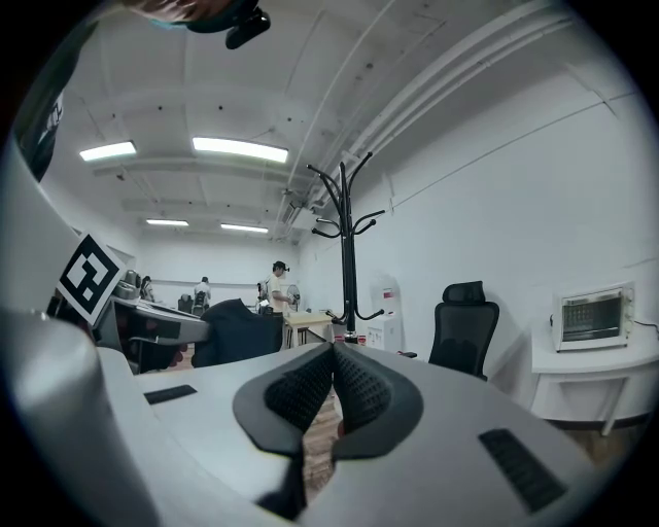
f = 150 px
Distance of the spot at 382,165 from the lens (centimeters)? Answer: The spot at 382,165 sits about 211.8 centimeters away.
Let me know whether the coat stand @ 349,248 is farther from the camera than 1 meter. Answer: No
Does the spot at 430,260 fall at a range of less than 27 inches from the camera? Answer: No
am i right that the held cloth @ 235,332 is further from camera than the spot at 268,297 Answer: No
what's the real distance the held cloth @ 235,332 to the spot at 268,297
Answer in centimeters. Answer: Looks like 255.8 centimeters.
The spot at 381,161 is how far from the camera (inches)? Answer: Its depth is about 84.2 inches.
